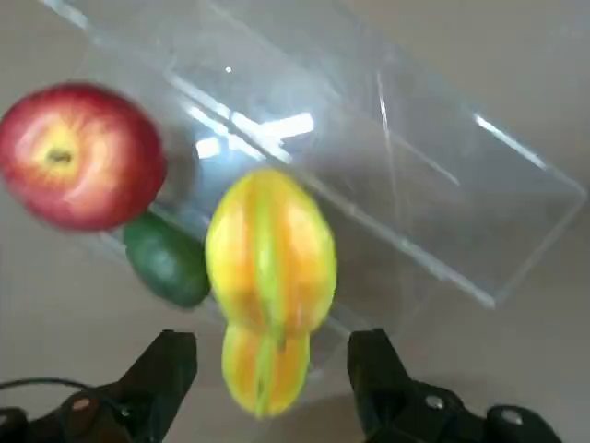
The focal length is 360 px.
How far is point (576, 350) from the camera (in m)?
0.366
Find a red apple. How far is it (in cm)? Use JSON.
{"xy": [82, 156], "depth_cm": 17.0}
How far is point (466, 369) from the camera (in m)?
0.371
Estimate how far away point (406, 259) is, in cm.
34.7
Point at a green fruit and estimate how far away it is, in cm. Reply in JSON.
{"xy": [168, 261], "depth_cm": 26.0}
